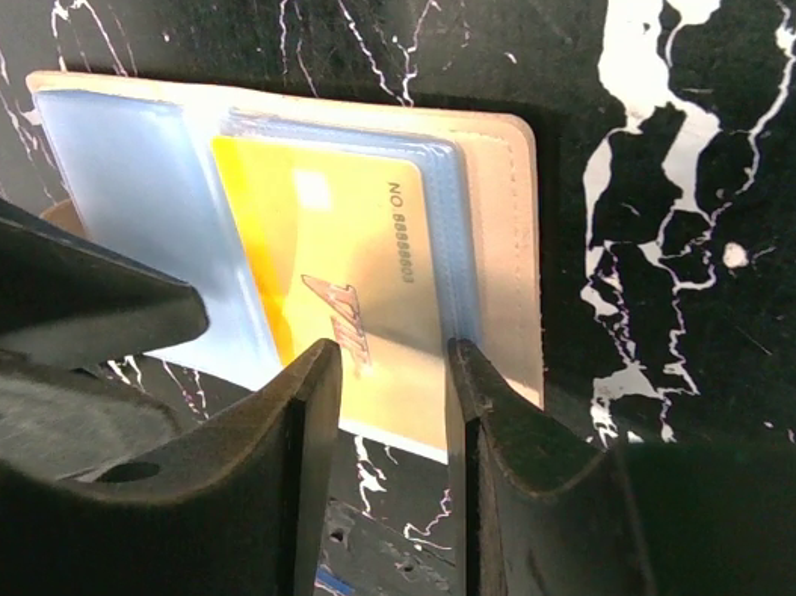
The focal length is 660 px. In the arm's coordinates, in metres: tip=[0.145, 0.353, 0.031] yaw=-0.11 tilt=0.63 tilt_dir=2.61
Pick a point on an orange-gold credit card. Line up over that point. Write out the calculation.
Orange-gold credit card: pixel (325, 204)
Going straight down, the gripper lands at: (405, 335)
Offset right in the picture: about -0.019 m
Offset up in the picture: about 0.030 m
Picture right, in the arm's axes = (cos(yaw), sin(yaw)) = (cos(-0.11), sin(-0.11)) = (0.994, -0.110)
Picture up, in the arm's axes = (-sin(yaw), cos(yaw)) = (0.110, 0.994)
Move = offset right * picture right + offset up * picture up = -0.019 * (0.994, -0.110) + 0.030 * (0.110, 0.994) = (-0.016, 0.032) m
New position = tip + move = (0.145, 0.353) + (-0.016, 0.032) = (0.129, 0.385) m
Distance to move = sqrt((-0.016)^2 + 0.032^2) = 0.036 m
Already lined up (within 0.02 m)? 0.036 >= 0.02, so no
